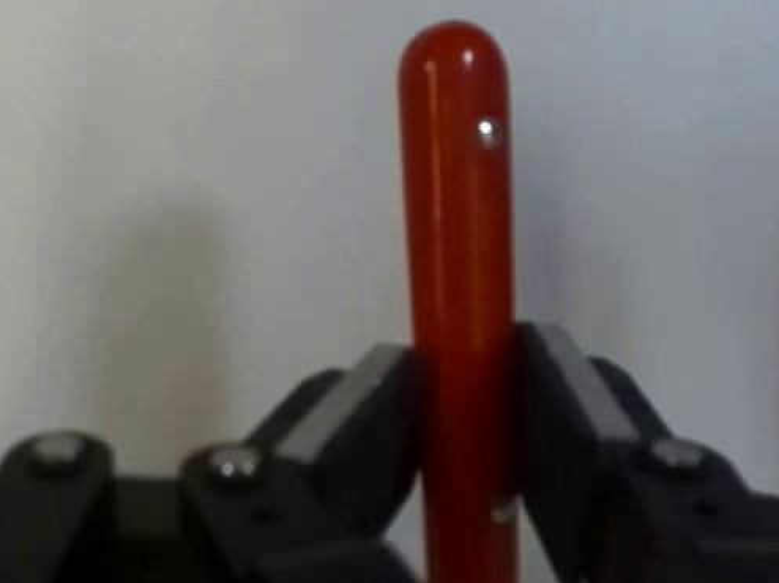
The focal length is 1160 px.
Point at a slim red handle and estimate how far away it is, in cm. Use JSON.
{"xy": [451, 65], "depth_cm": 15.7}
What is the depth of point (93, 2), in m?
0.20
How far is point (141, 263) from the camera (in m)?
0.20
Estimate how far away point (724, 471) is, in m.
0.13
